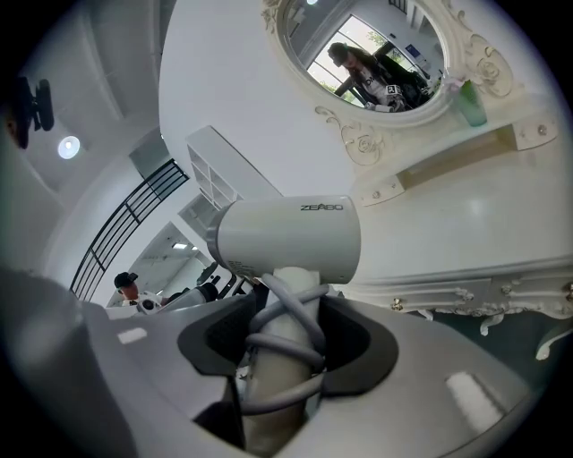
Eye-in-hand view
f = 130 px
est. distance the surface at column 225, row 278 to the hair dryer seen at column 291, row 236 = 91 in.
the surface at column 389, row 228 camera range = 12 in.
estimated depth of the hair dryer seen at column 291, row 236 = 4 in.
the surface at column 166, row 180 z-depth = 99 in.
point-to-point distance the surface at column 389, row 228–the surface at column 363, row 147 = 12 in.
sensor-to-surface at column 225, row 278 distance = 79 in.
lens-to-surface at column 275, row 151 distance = 28 in.
